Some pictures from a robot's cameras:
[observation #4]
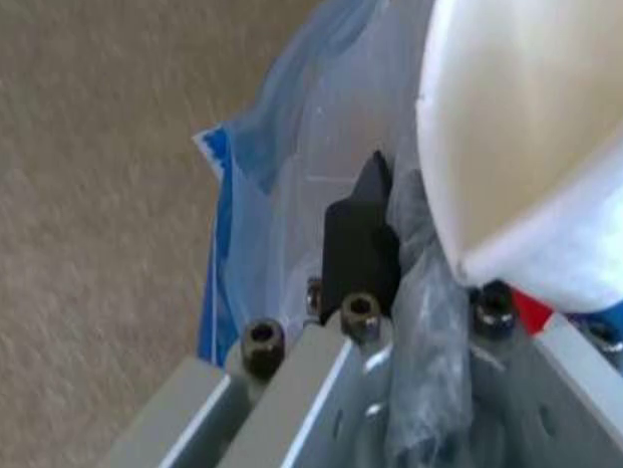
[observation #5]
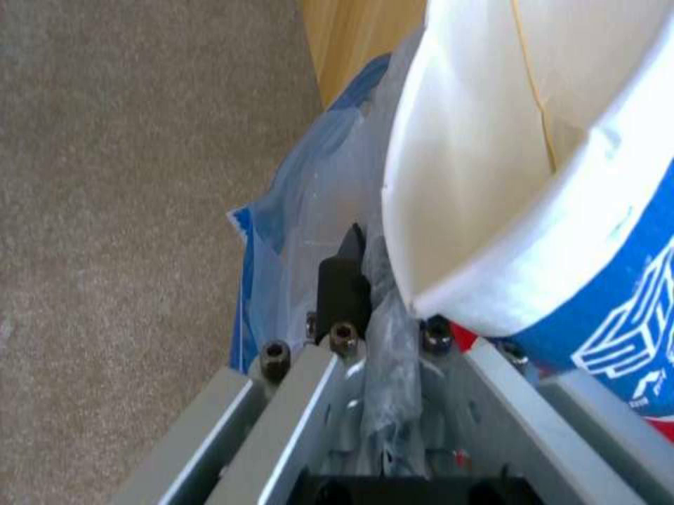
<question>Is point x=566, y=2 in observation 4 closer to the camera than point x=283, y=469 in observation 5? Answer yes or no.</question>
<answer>no</answer>
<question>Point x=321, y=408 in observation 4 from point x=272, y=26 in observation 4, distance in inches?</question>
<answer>17.7</answer>
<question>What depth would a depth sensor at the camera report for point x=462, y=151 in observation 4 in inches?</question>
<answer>4.4</answer>
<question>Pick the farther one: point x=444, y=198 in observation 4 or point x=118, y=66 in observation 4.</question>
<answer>point x=118, y=66 in observation 4</answer>
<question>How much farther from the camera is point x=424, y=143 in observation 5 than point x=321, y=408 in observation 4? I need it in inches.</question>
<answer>1.6</answer>
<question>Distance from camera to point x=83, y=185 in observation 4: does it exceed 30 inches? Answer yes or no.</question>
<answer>no</answer>
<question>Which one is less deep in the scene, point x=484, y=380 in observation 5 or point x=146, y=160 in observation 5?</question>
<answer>point x=484, y=380 in observation 5</answer>
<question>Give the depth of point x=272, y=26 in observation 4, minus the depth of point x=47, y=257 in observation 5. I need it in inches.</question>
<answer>4.5</answer>
